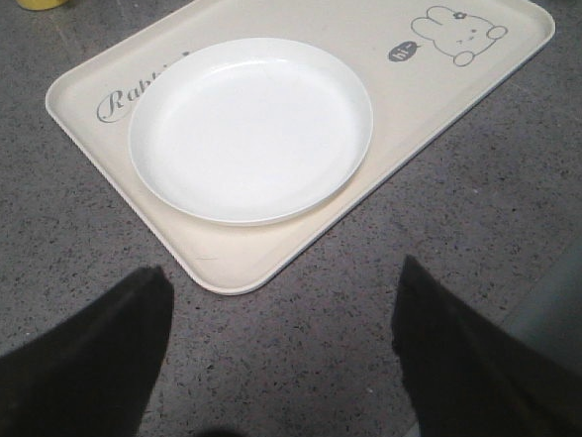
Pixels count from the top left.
Along the camera's viewing axis, the spot at pixel (372,52) is seventeen inches out.
The straight-line distance between the spot at pixel (521,100) and the spot at pixel (43,68) is sixteen inches.
From the lens, the spot at pixel (534,230) is about thirteen inches away.
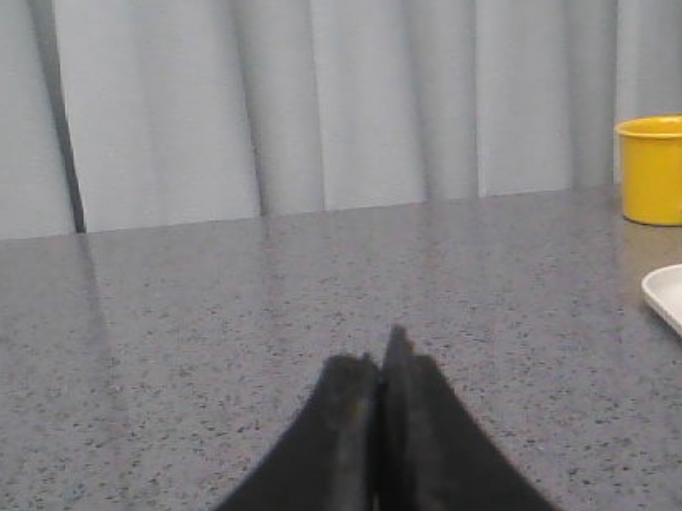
Along the camera's viewing axis, the spot at pixel (305,438) is four inches out.
The straight-line distance between the spot at pixel (610,136) and the spot at pixel (396,191) is eight inches.
From the lens, the spot at pixel (671,338) is about sixteen inches away.
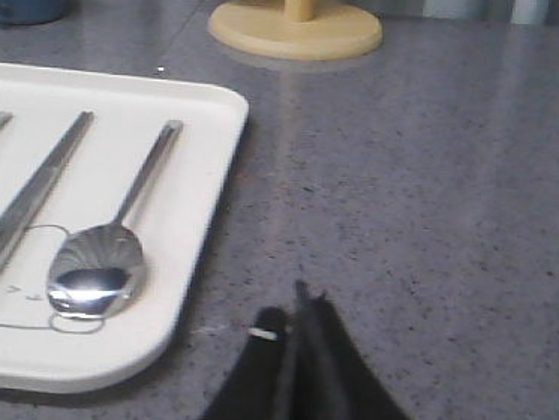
Along the camera's viewing axis, the spot at pixel (336,155) is seventeen inches out.
The straight-line distance between the spot at pixel (303,251) and the spot at pixel (492,224) is four inches.
From the lens, the spot at pixel (456,99) is about twenty inches away.
